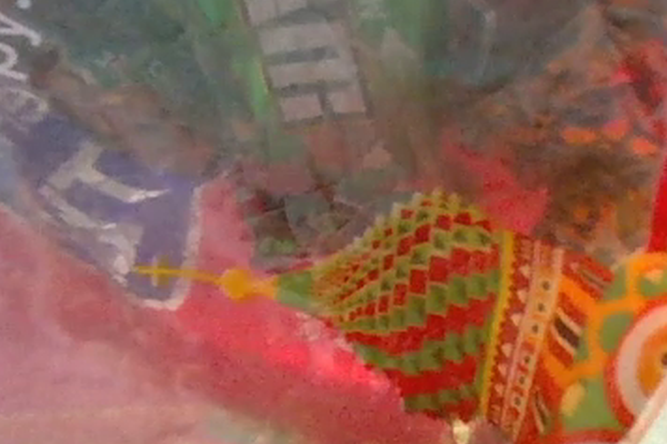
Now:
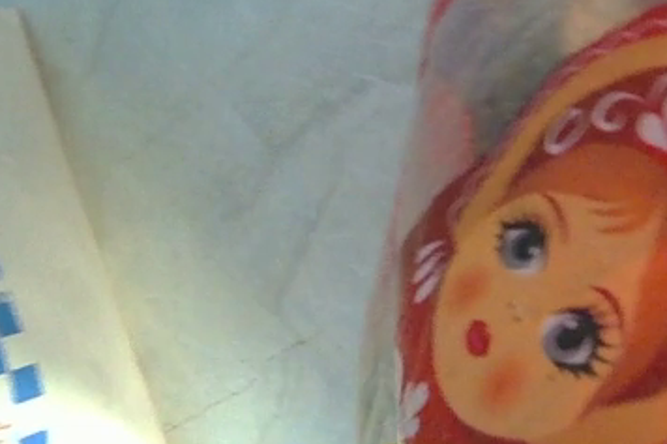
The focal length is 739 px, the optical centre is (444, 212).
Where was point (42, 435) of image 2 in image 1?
out of view
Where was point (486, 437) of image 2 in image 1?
moved
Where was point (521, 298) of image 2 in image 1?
out of view
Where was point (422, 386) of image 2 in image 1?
moved
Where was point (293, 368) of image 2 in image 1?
out of view
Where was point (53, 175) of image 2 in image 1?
out of view
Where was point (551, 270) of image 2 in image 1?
out of view
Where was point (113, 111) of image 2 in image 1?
out of view
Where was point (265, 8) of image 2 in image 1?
out of view
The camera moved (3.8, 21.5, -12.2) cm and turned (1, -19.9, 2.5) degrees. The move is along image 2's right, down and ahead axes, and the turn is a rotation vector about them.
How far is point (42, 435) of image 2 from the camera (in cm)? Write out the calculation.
Same point in image 1: out of view, so can't triangulate
Depth by eye: about 25.8 cm
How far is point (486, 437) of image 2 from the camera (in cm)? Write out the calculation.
Same point in image 1: it moved, so can't triangulate
Depth by eye: about 6.1 cm
